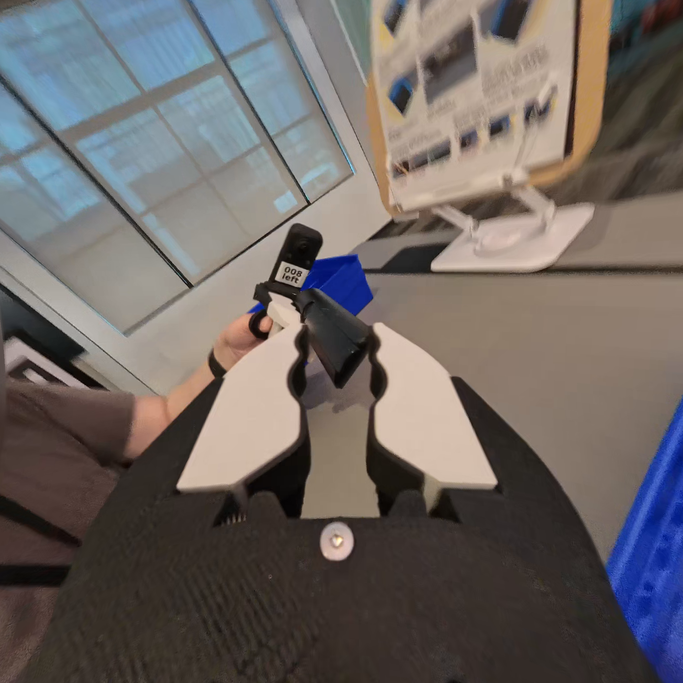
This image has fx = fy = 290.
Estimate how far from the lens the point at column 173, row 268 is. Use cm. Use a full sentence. From the viewpoint of this photo, the point at column 173, row 268 is 265.0 centimeters away.
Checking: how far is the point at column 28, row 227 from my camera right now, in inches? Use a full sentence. The camera sees the point at column 28, row 227 at a depth of 84.5 inches.
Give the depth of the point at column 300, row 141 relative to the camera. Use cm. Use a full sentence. From the viewpoint of this photo, the point at column 300, row 141 is 303.8 centimeters away.
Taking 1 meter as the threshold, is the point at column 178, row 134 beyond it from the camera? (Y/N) Y
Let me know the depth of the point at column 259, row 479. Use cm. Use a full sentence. The camera sees the point at column 259, row 479 at a depth of 6.5 centimeters.
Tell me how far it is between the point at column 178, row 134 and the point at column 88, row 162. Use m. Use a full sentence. The 3D distance between the point at column 178, row 134 and the point at column 88, row 162 comes to 0.746 meters.
